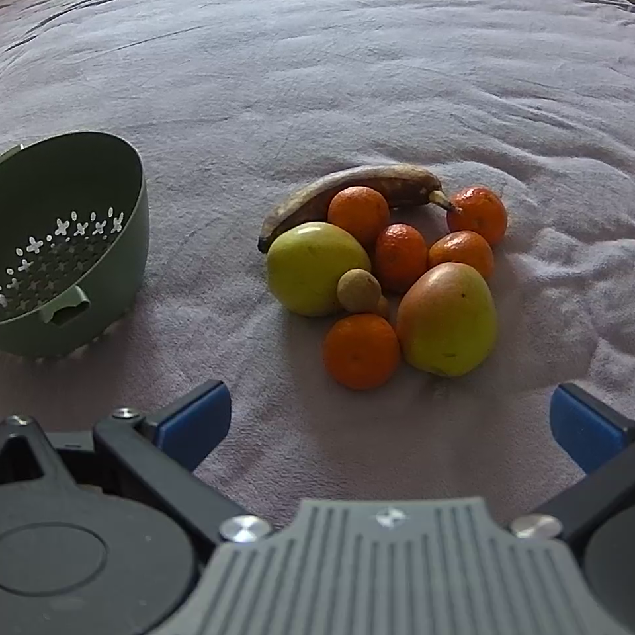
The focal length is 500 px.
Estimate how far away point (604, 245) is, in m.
0.40
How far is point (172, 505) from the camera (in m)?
0.06
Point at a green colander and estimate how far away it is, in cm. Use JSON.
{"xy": [43, 247], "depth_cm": 37.5}
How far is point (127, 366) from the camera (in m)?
0.31
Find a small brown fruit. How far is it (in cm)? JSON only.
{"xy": [358, 292], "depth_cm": 30.3}
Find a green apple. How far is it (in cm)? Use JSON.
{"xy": [315, 268], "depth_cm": 31.5}
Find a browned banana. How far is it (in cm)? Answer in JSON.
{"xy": [370, 176], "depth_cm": 39.6}
